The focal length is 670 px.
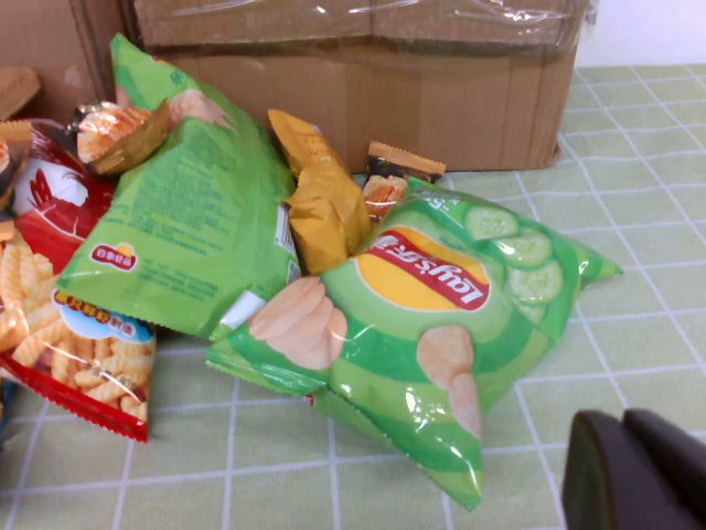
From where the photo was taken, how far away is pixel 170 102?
0.350m

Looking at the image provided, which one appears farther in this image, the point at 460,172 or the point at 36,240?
the point at 460,172

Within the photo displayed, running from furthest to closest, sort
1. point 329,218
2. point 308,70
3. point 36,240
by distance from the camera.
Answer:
point 308,70 → point 329,218 → point 36,240

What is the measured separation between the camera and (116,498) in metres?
0.297

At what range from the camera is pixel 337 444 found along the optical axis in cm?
31.2

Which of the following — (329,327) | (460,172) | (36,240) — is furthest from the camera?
(460,172)

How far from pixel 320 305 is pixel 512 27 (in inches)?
8.66

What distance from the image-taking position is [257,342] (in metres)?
0.291

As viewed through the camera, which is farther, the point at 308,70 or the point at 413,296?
the point at 308,70

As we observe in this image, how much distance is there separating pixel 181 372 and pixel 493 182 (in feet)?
0.817

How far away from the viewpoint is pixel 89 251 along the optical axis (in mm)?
270

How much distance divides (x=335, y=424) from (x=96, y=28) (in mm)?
271

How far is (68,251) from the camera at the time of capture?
0.313m

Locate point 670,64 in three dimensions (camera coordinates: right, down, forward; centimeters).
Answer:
(27.8, -18.8, 58.7)

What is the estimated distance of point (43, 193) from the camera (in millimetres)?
326

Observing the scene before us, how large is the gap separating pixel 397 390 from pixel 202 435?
0.354ft

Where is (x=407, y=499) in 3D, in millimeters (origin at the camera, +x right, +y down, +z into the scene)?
(25, 94, 290)

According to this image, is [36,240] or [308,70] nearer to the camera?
[36,240]

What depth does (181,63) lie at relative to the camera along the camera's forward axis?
0.424 m

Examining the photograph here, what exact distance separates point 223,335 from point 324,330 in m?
0.056

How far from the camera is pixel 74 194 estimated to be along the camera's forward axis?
33.0 centimetres

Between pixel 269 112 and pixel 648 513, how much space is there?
36.6 cm

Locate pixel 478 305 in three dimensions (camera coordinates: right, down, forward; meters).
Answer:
(0.055, 0.011, 0.289)
